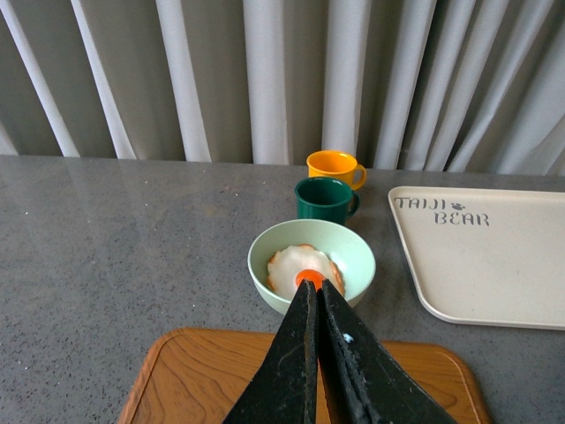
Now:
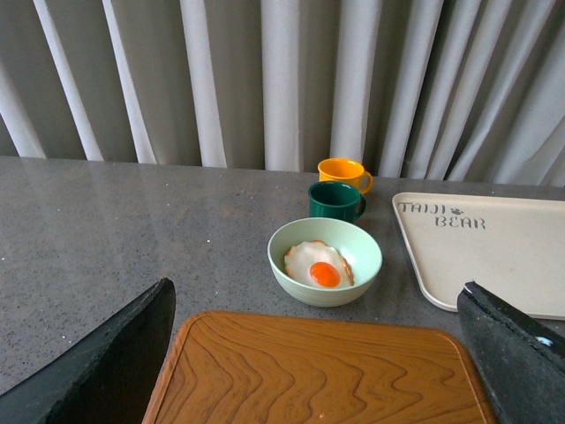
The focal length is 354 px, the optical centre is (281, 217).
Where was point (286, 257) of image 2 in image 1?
[270, 265]
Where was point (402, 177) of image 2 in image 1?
[399, 168]
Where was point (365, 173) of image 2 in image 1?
[358, 167]
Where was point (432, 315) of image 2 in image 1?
[431, 328]
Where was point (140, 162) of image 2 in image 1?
[119, 157]
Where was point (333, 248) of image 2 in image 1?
[322, 253]
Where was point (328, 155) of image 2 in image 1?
[320, 146]
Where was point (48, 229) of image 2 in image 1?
[14, 235]
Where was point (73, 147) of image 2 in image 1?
[48, 142]
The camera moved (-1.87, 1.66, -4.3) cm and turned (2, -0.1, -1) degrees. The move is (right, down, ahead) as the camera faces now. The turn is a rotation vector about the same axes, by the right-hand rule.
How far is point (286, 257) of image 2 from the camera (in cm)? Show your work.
In image 1: (270, 265)
Lens distortion: small
With the camera's turn undone = (270, 265) rotated by (-2, 0.1, 1) degrees = (270, 277)
Shift in y = 277 - 257 = 20 px
Pixels from centre = 277 - 217 = 60 px
Depth = (focal length * move down - pixels from centre * move ahead) / shift = (354 * 1.66 - 60 * (-4.3)) / 20 = (587.64 - (-258)) / 20 = 845.64 / 20 = 42.3 cm
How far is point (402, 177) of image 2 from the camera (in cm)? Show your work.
In image 1: (399, 168)
Lens distortion: small
With the camera's turn undone = (399, 168) rotated by (-2, 0.1, 1) degrees = (400, 183)
Shift in y = 183 - 177 = 6 px, too small to triangulate
Depth ≈ 70.2 cm
